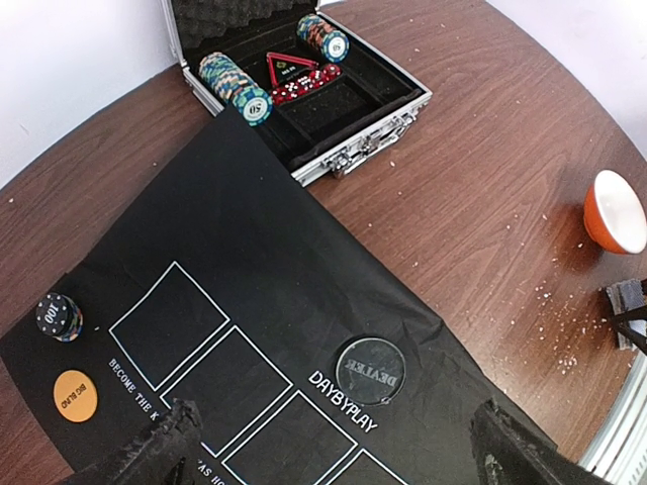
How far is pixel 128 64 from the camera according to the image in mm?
318

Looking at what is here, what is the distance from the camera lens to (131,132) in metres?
0.328

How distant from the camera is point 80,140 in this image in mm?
317

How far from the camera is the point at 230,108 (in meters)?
0.282

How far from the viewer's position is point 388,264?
1.049 ft

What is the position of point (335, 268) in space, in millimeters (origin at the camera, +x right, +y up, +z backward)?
(1, -13, -283)

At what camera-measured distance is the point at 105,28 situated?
257 mm

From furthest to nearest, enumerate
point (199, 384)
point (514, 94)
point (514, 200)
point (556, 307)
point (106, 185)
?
1. point (514, 94)
2. point (514, 200)
3. point (556, 307)
4. point (106, 185)
5. point (199, 384)

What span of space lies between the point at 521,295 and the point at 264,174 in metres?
0.289

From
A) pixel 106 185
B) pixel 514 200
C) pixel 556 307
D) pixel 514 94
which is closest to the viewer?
pixel 106 185

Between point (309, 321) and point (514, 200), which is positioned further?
point (514, 200)

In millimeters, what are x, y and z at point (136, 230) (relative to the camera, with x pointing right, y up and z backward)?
(-180, 20, -276)

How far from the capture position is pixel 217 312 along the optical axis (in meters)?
0.278

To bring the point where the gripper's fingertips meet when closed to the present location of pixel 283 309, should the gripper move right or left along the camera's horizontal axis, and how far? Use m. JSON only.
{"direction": "left", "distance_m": 0.043}

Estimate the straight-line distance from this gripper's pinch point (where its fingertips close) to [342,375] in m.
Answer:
0.190

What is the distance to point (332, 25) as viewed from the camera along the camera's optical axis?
1.257 ft

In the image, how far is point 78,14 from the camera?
8.62 inches

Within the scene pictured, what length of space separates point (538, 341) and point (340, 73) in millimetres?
378

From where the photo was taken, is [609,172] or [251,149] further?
[609,172]

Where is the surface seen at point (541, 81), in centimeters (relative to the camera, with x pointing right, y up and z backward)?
(36.3, 29.9, -46.6)

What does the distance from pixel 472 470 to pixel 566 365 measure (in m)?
0.164

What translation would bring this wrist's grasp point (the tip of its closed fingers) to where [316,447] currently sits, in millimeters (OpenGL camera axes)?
(-15, -112, -163)

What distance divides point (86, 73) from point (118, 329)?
0.958 ft

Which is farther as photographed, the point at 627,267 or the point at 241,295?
the point at 627,267

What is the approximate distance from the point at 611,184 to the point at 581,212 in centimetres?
6.1

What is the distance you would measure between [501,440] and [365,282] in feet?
0.703

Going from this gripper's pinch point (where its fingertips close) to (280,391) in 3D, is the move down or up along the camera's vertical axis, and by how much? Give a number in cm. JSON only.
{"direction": "down", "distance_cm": 6.4}
